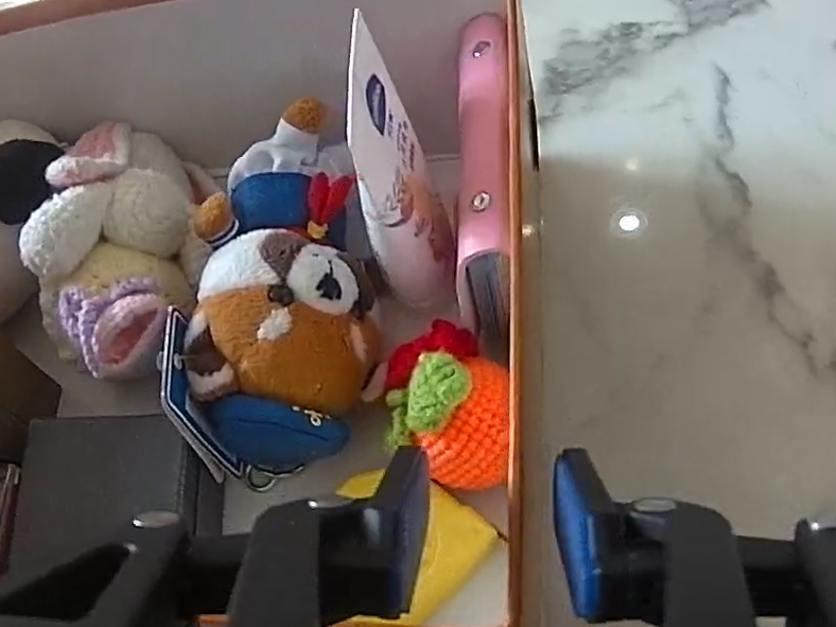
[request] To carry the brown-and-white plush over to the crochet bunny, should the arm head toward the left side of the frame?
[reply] yes
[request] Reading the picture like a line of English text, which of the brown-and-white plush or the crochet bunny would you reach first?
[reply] the crochet bunny
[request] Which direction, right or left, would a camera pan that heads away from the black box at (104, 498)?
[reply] right
